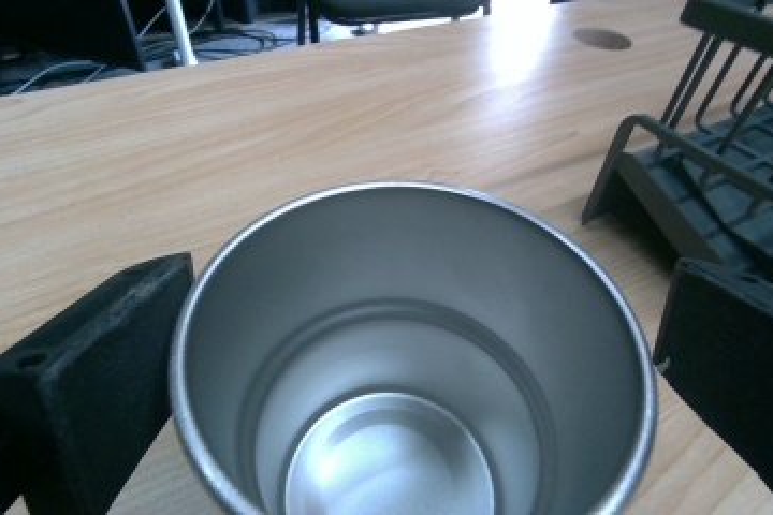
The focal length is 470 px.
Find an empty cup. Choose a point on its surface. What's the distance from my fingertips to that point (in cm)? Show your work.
Where the fingertips would meet: pixel (424, 288), depth ≈ 11.4 cm
Empty cup: pixel (413, 355), depth ≈ 12.4 cm
Forward = object depth − fingertip depth = 12.4 − 11.4 = 1.0 cm
Right of the fingertips ≈ -0.2 cm
Down from the fingertips ≈ 1.8 cm
Distance = √(forward² + right² + down²) = √(1.0² + (-0.2)² + 1.8²) = 2.1 cm
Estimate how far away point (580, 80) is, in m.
0.340
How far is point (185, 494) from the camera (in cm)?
13.7
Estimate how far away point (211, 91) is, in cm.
30.8
